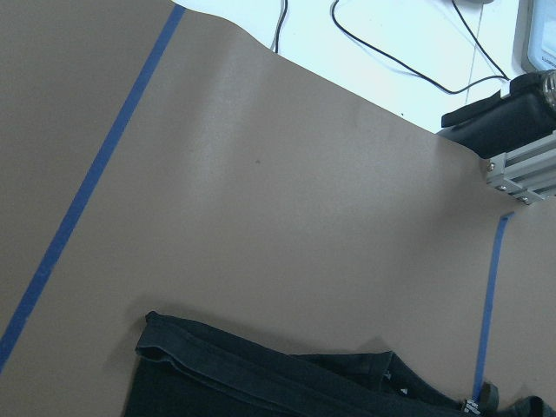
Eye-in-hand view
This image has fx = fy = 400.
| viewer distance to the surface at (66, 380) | 284mm. |
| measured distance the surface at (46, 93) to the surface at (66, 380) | 222mm. |
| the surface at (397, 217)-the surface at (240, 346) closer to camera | The surface at (240, 346). |
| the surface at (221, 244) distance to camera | 343mm. |
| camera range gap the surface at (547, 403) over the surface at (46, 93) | 87mm. |
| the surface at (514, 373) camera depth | 407mm. |
